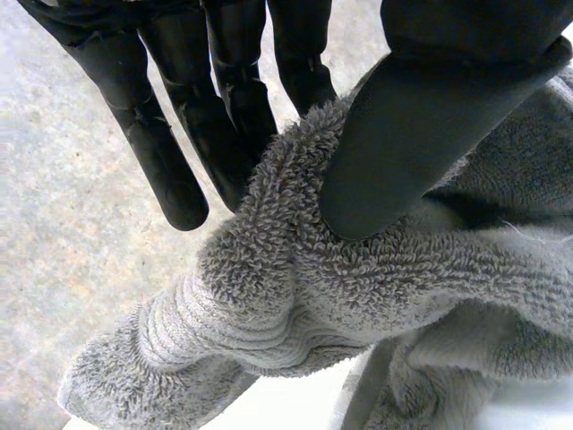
the spot at pixel 2,315 camera range ... 592 millimeters
range the spot at pixel 2,315 to the spot at pixel 4,104 ... 355 millimeters
the spot at pixel 71,283 z distance from camera ... 633 millimeters
depth at the spot at pixel 4,104 ... 578 millimeters
sensor-to-spot at pixel 277,116 distance ... 791 millimeters
the spot at pixel 149,210 camera distance ... 685 millimeters
camera-to-spot at pixel 37,386 distance ... 619 millimeters
the spot at pixel 48,47 camera range ... 599 millimeters
